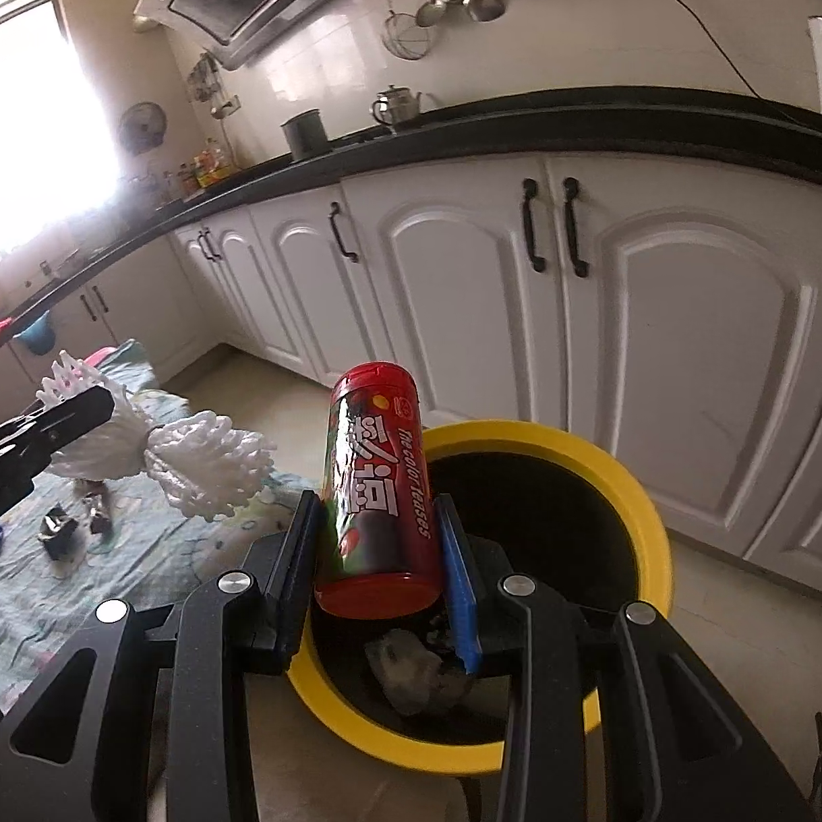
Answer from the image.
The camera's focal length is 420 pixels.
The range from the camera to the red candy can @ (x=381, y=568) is 0.095 m.
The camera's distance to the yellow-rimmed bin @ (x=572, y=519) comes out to 0.311 m.
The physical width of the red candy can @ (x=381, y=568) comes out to 0.031 m.
